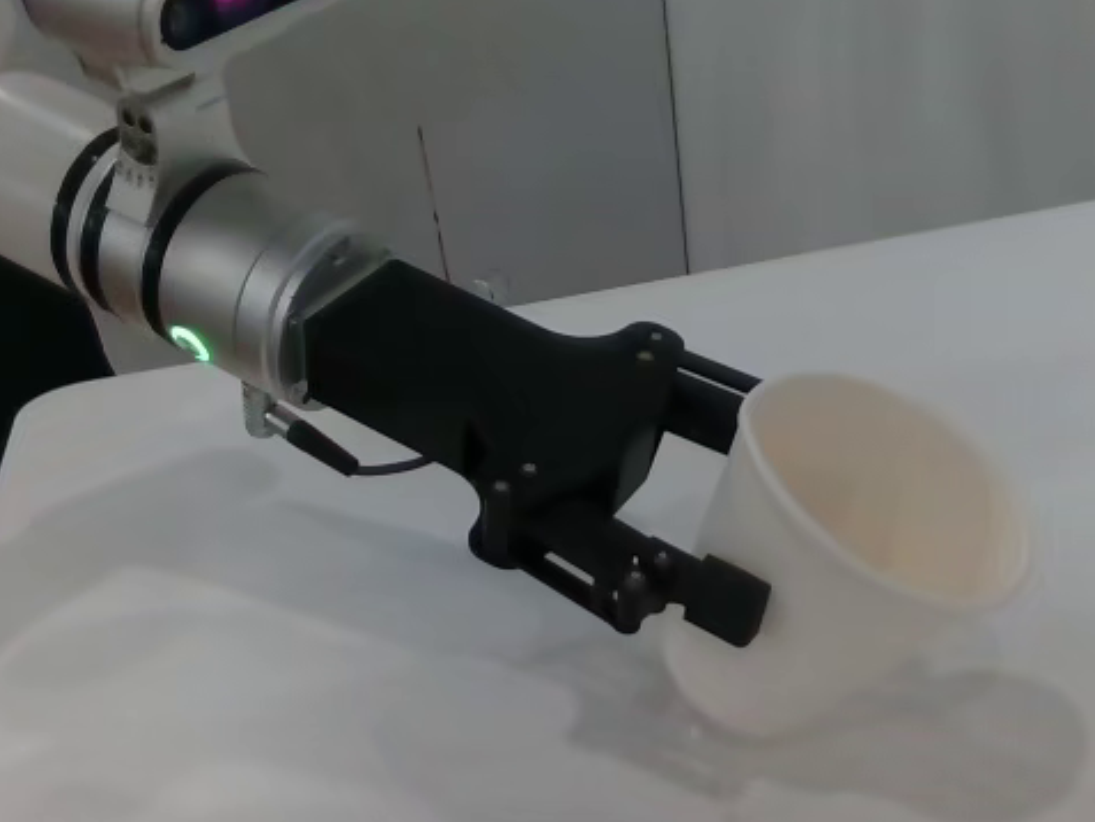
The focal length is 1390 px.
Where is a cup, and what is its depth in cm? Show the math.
Position in the image: (875, 515)
Edges: (802, 724), (913, 405)
Size in the image = √((913 − 802)² + (724 − 405)²) = 338 px
Actual size ≈ 9.5 cm
Depth = focal length × actual size ÷ size in the image = 1390 × 9.5 ÷ 338 = 39.1 cm
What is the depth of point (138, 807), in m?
0.397
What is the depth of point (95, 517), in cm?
55.1
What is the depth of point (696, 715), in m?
0.414
